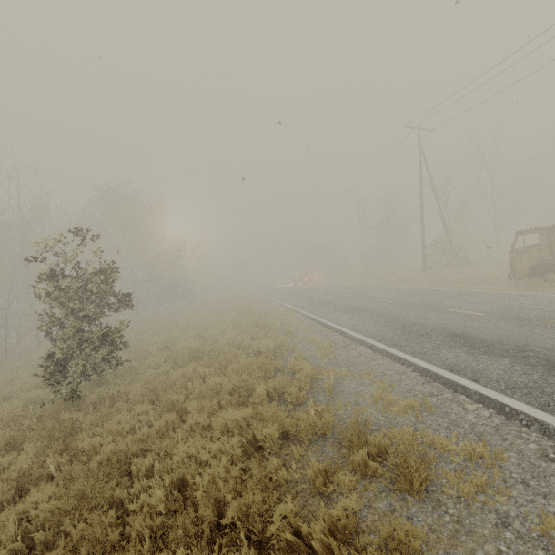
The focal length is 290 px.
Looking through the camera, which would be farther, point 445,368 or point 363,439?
point 445,368

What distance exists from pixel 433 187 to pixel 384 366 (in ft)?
70.3

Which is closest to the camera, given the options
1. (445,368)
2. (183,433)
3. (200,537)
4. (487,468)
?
(200,537)

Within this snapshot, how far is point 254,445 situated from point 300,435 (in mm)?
960

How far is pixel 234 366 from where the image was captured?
8649 mm

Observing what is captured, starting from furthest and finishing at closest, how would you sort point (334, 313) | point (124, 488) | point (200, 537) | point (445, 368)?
point (334, 313) > point (445, 368) > point (124, 488) > point (200, 537)

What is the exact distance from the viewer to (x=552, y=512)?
9.78 feet

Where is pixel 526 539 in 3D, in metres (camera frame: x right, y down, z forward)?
(2.33, 2.46, 2.78)

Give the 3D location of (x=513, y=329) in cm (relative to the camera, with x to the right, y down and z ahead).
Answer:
(597, 133, 748)

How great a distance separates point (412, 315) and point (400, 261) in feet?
109

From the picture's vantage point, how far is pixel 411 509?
10.8 feet

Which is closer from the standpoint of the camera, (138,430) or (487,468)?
(487,468)

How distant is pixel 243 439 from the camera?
4891 mm

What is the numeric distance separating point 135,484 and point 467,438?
4.90m

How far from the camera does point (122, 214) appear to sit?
97.8 feet

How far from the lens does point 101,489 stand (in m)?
4.11

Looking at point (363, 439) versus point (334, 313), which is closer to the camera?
point (363, 439)

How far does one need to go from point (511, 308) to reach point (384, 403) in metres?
6.72

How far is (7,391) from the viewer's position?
11.0 m

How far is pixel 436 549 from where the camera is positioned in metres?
2.83

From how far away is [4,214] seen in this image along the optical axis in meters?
28.0

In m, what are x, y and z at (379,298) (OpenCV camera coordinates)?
(5.46, 1.16, 15.65)
